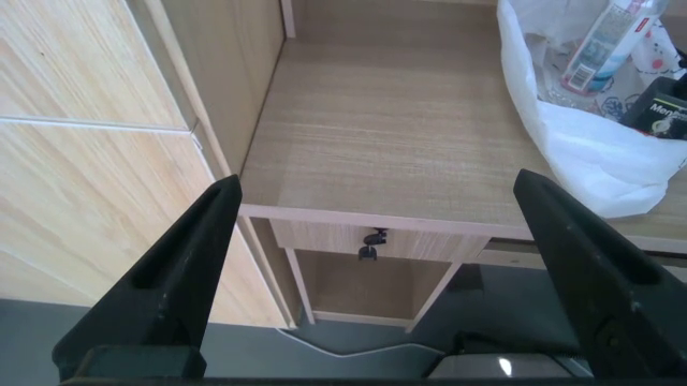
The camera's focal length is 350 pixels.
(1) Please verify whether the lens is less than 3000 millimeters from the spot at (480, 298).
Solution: yes
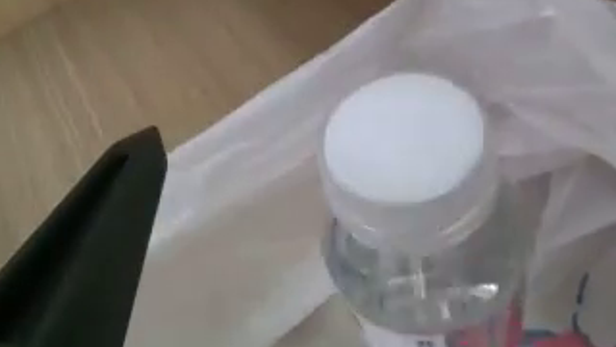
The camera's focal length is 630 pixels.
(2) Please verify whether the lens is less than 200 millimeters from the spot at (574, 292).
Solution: no
